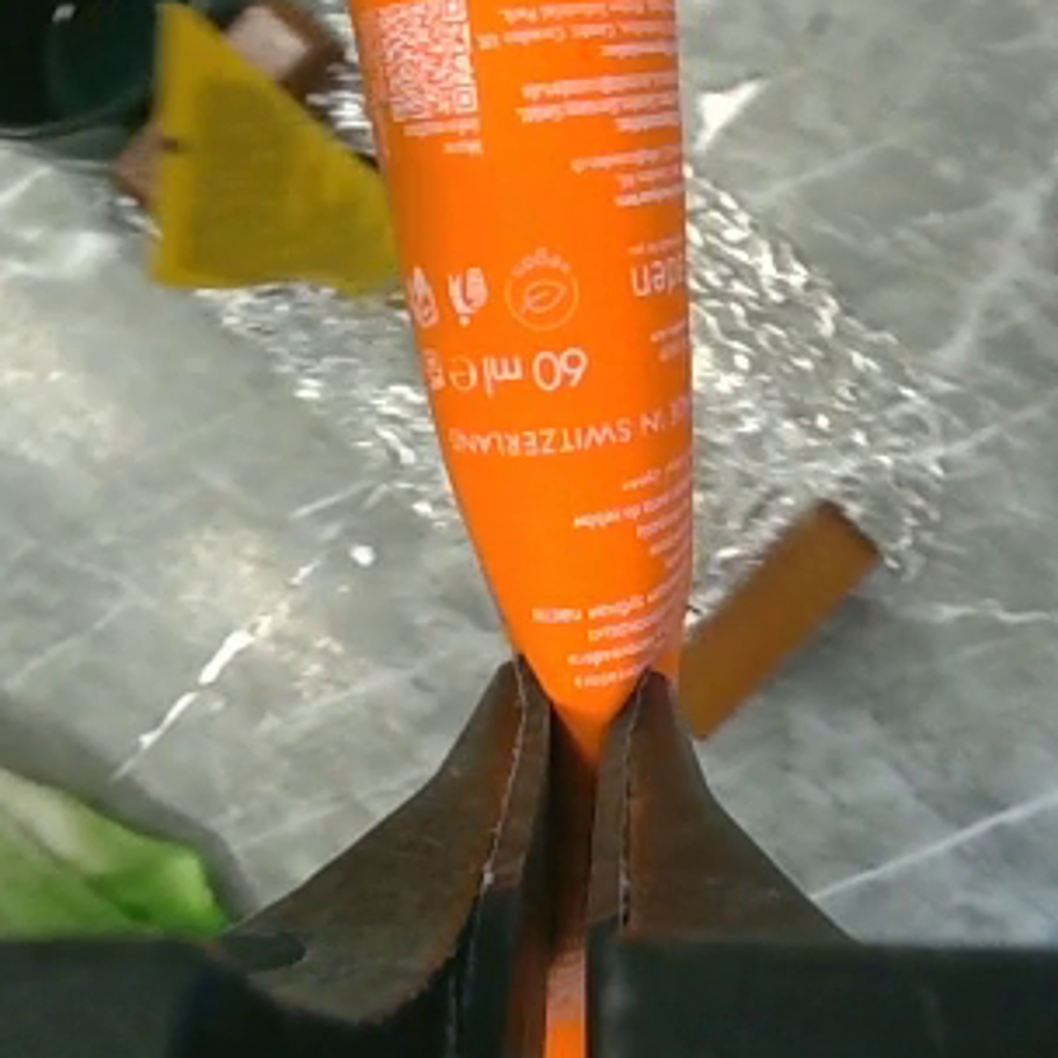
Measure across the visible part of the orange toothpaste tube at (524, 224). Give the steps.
Actual size: about 2.6 cm
Edge pixels: (398, 239), (685, 206)
Apparent size = sqrt((685 - 398)^2 + (239 - 206)^2) = 289 px
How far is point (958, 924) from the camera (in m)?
0.38
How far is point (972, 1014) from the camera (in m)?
0.03
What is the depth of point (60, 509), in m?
0.40
